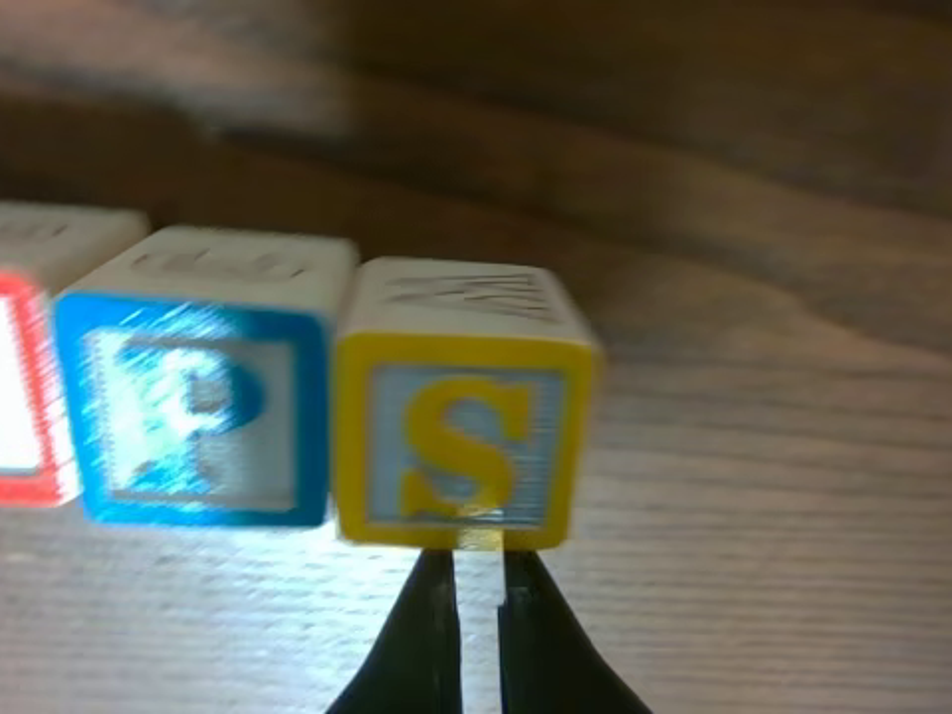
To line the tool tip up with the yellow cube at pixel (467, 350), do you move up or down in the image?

Up.

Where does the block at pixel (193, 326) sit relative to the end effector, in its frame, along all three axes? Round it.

Left by 1 inch / up by 2 inches / back by 0 inches.

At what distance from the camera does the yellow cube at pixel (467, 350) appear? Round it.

Approx. 3 inches.

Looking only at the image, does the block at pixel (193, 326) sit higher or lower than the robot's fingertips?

The block at pixel (193, 326) is higher in the image.

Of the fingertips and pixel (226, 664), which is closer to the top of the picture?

The fingertips are nearer the top of the picture than pixel (226, 664).

